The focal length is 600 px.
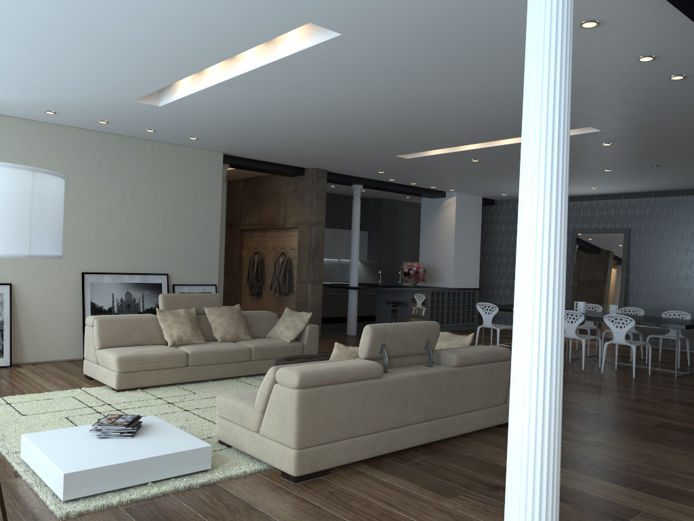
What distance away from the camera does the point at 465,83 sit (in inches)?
207

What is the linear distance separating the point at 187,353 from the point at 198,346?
31cm

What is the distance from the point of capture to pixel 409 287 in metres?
12.4

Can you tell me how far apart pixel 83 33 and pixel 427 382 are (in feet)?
11.9

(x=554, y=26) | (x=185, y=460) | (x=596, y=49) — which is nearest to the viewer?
(x=554, y=26)

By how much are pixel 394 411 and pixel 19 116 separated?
589 centimetres

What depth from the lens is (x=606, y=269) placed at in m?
12.1

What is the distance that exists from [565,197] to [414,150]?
6519 millimetres

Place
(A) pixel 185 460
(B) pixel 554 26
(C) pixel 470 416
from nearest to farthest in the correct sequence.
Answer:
(B) pixel 554 26 < (A) pixel 185 460 < (C) pixel 470 416

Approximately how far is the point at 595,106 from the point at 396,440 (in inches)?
149

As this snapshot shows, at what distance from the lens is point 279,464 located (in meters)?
3.84

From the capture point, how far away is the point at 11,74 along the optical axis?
552cm

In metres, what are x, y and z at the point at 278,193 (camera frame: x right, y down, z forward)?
(-1.27, -1.24, 11.13)

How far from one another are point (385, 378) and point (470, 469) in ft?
2.78

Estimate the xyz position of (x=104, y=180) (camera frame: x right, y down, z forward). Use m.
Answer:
(-3.23, -1.06, 7.98)

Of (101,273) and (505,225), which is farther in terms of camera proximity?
(505,225)

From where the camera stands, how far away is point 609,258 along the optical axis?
12.1 meters

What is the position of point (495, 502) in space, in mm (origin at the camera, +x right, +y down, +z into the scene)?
(881, 1438, 3577)

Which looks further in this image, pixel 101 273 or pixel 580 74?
pixel 101 273

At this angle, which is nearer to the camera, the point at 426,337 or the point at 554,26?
the point at 554,26

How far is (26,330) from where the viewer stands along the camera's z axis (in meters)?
7.40

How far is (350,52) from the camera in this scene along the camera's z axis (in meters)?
4.60

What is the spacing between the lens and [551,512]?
6.68 ft
